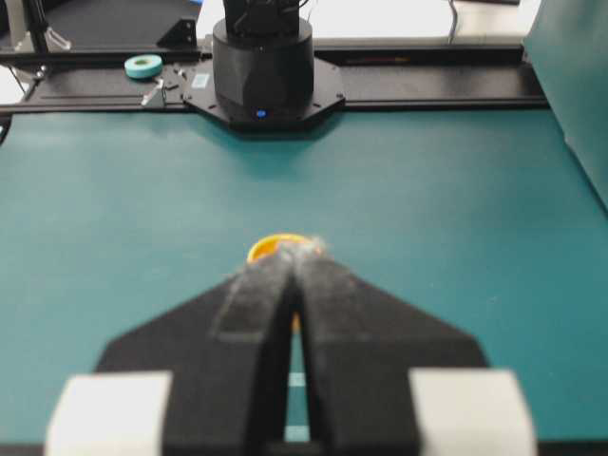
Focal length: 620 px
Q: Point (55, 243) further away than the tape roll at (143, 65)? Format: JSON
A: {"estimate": false}
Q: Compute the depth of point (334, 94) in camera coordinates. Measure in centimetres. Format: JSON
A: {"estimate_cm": 77.8}
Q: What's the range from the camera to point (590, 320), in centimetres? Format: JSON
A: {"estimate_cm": 52.2}
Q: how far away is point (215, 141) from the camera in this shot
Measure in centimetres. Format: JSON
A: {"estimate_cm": 74.5}
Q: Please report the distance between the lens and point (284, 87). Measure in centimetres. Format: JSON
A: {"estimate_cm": 73.1}
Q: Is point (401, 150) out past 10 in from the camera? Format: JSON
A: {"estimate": true}
